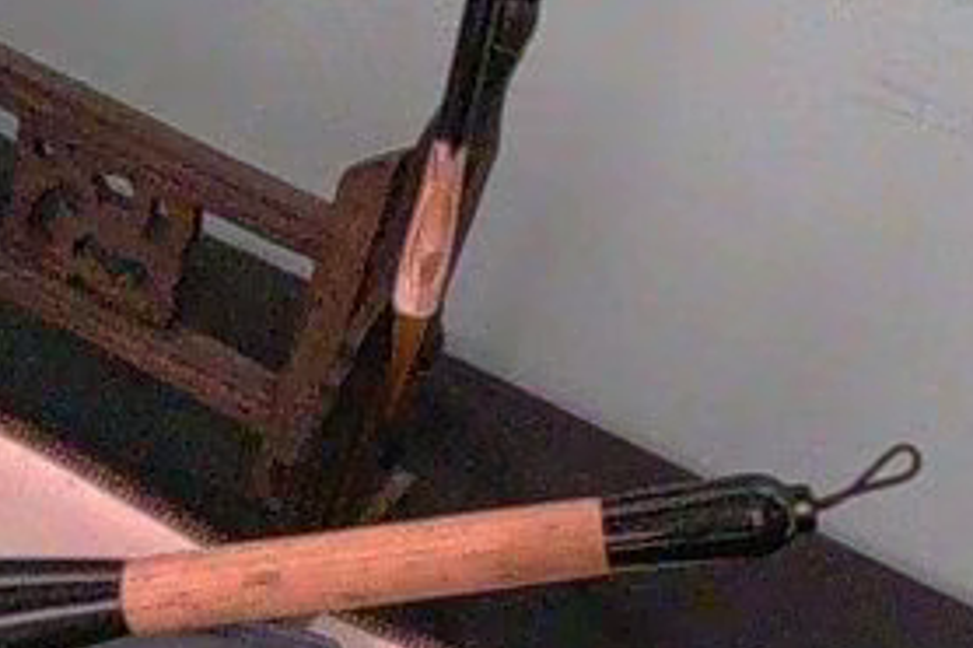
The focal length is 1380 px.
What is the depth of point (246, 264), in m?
0.48
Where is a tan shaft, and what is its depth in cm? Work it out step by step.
Pixel: (344, 572)
Endpoints: (125, 601), (600, 535)
Size in the image = sqrt((600 - 125)**2 + (601 - 535)**2) = 480 px
True size ~ 8.0 cm
Depth = focal length * true size / size in the image = 1380 * 8.0 / 480 = 23.0 cm
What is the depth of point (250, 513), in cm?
36.8
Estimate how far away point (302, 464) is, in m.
0.31
